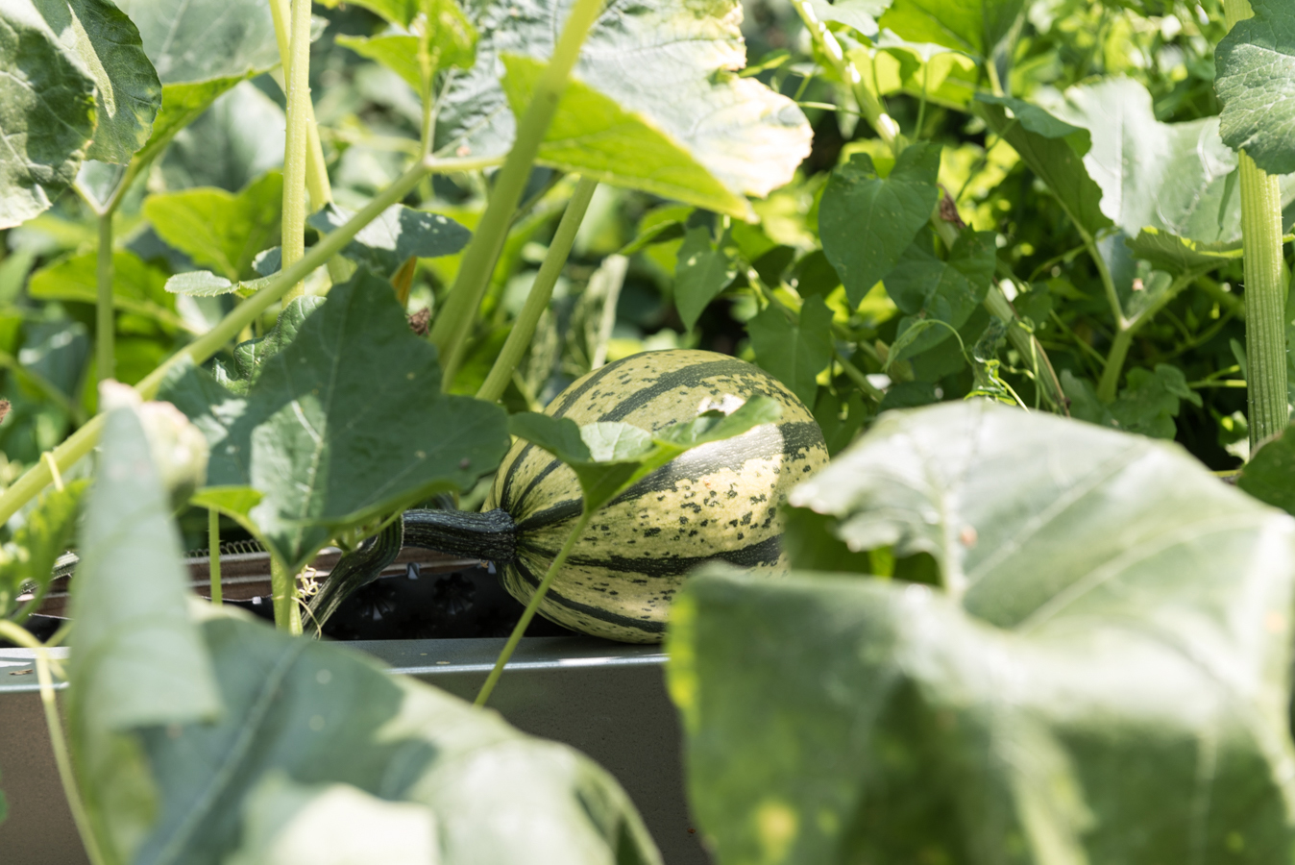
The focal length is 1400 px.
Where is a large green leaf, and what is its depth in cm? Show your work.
Pixel: (341, 424)
Opposite edges: (211, 452), (499, 408)
Size in pixels = sqrt((499 - 211)^2 + (452 - 408)^2) = 291 px
Physical size ≈ 14.0 cm
Depth = focal length * physical size / size in pixels = 1400 * 14.0 / 291 = 67.4 cm
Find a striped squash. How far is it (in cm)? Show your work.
Pixel: (659, 503)
Opposite edges: (512, 593), (794, 396)
Size in pixels = sqrt((794 - 512)^2 + (593 - 396)^2) = 344 px
Physical size ≈ 21.3 cm
Depth = focal length * physical size / size in pixels = 1400 * 21.3 / 344 = 86.7 cm
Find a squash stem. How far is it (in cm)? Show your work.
Pixel: (539, 294)
Opposite edges: (490, 400), (591, 180)
Size in pixels = sqrt((591 - 490)^2 + (400 - 180)^2) = 242 px
Physical size ≈ 15.1 cm
Depth = focal length * physical size / size in pixels = 1400 * 15.1 / 242 = 87.4 cm
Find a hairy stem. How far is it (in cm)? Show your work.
Pixel: (1264, 301)
Opposite edges: (1254, 160), (1269, 435)
Size in pixels = sqrt((1269 - 1254)^2 + (435 - 160)^2) = 275 px
Physical size ≈ 16.0 cm
Depth = focal length * physical size / size in pixels = 1400 * 16.0 / 275 = 81.5 cm
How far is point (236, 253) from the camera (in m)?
1.167
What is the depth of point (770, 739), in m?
0.526
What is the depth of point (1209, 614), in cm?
53.6
